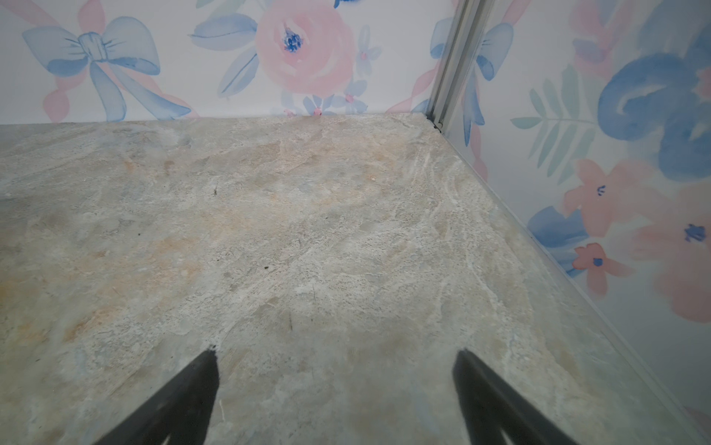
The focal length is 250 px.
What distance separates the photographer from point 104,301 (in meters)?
0.184

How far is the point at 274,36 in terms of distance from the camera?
34.9 centimetres

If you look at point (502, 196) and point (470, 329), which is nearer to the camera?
point (470, 329)

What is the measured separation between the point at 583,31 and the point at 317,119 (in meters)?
0.308

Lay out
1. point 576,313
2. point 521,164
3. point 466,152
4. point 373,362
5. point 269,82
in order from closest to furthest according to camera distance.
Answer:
1. point 373,362
2. point 576,313
3. point 521,164
4. point 269,82
5. point 466,152

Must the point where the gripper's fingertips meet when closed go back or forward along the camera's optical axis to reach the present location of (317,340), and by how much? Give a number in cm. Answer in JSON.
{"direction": "forward", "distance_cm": 7.9}

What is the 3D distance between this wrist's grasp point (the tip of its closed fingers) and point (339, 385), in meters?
0.078

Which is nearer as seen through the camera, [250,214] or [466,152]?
[250,214]

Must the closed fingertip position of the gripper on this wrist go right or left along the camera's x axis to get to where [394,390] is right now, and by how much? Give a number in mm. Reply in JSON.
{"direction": "right", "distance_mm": 36}

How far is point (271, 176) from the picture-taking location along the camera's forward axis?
28.8 cm

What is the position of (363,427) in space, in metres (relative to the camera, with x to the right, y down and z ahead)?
(0.014, 0.112, 0.144)

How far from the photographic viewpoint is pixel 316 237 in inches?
9.16

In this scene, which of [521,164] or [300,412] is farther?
[521,164]

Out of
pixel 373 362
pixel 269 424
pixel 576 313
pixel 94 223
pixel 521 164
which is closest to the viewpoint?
pixel 269 424

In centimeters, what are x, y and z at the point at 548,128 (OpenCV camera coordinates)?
(23.9, -9.9, 28.4)

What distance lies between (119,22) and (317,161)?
0.960ft

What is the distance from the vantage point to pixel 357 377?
16.0 centimetres

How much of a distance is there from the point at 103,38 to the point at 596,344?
0.585 metres

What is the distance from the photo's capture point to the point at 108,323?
0.569 feet

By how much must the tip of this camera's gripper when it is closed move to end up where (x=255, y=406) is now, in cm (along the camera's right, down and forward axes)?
(-4.8, 5.3, 5.4)

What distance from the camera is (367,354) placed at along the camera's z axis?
0.169m

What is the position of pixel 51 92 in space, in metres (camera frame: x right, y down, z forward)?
(-0.380, -0.160, 0.329)

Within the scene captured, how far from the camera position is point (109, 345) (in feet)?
0.541

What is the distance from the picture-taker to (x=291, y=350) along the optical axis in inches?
6.65

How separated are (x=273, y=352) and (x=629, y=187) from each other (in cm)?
32.6

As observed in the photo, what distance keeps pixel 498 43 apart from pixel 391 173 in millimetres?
232

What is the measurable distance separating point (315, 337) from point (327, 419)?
0.045 m
